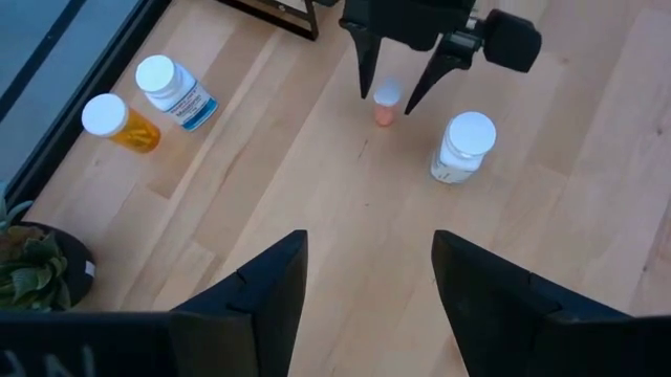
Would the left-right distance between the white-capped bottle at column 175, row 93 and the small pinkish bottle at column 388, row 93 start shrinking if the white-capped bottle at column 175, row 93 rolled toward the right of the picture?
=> yes
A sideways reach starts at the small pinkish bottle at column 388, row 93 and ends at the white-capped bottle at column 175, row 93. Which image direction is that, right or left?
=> left
